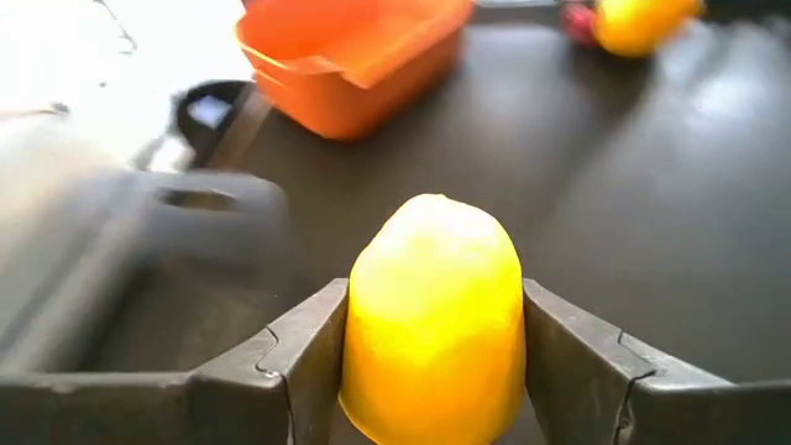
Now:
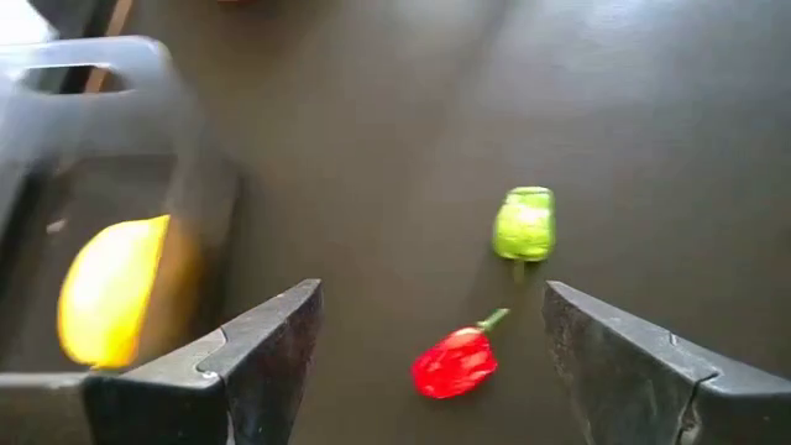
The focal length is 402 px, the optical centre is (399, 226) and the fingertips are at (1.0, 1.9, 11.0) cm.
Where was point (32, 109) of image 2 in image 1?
[163, 217]
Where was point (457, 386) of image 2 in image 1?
out of view
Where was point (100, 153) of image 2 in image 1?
[200, 256]
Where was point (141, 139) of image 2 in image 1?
[234, 249]
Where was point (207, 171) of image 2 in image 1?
[281, 283]
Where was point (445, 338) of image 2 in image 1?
out of view
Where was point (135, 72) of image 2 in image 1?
[248, 202]
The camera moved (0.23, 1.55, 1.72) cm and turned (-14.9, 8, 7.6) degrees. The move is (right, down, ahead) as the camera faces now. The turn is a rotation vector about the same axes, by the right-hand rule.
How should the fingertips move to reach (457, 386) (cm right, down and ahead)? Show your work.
Same point in image 1: out of view, so can't triangulate
Depth ≈ 17.6 cm
Right of the camera = (x − centre x) × depth ÷ focal length = (457 − 399) × 17.6 ÷ 402 = 2.5 cm
Down from the camera = (y − centre y) × depth ÷ focal length = (386 − 226) × 17.6 ÷ 402 = 7.0 cm
Offset = (right, down, depth) − fingertips = (2.5, 7.0, 17.6) − (1.0, 1.9, 11.0) = (1.5, 5.1, 6.6) cm
If I closed now, would that point be between the fingertips? no
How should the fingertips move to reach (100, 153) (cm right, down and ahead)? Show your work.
Same point in image 1: (200, 256)
Lens distortion: small
With the camera's turn undone = (200, 256) rotated by (14.9, -8, -7.6) degrees = (122, 182)
Parallax in y = 182 − 153 = 29 px
Pixels from centre = 182 − 226 = -44 px
Depth = (focal length × move down − pixels from centre × move ahead) ÷ parallax = (402 × 1.55 − (-44) × 1.72) ÷ 29 = (623.1 − (-75.68)) ÷ 29 = 698.78 ÷ 29 = 24.1 cm
Right of the camera ≈ -18.1 cm
Down from the camera ≈ -4.4 cm
Offset = (right, down, depth) − fingertips = (-18.1, -4.4, 24.1) − (1.0, 1.9, 11.0) = (-19.1, -6.3, 13.1) cm
If I closed now, would that point be between the fingertips? no
